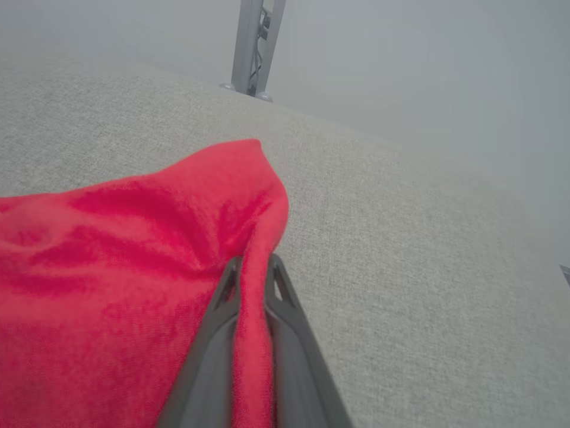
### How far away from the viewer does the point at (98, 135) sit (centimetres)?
About 19.3 cm

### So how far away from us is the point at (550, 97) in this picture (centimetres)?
About 53.0 cm

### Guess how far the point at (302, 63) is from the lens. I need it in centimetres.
About 55.2 cm

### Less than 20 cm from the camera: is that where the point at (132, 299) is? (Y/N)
Y

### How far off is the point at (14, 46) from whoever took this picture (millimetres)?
About 259 mm

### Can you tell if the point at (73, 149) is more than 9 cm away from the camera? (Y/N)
Y

